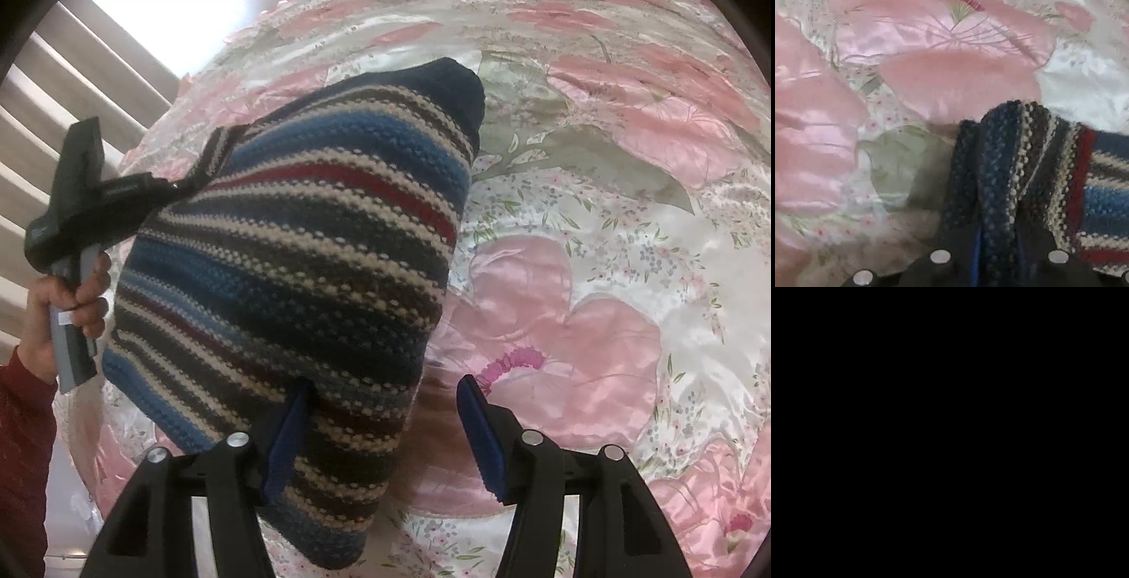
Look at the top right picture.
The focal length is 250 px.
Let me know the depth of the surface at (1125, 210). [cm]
11.9 centimeters.
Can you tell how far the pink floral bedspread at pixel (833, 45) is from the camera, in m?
0.147 meters.
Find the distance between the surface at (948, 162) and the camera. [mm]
150 millimeters.
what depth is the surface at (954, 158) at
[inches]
5.5 inches.
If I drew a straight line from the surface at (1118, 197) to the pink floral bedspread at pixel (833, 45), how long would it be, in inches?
8.1 inches.
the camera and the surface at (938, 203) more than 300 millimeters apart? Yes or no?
No.
